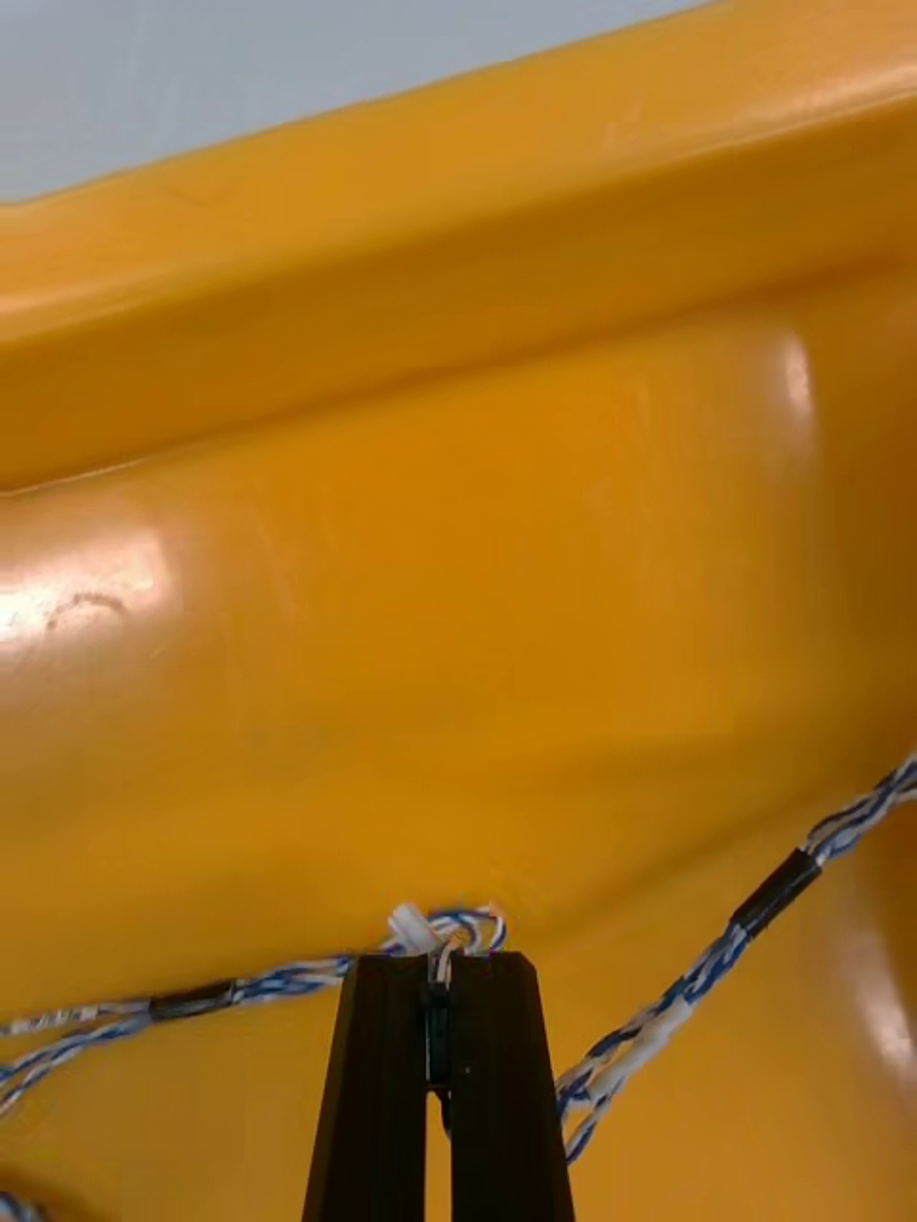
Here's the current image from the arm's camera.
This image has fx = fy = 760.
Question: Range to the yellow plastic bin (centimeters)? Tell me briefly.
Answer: 15.0 centimeters, roughly.

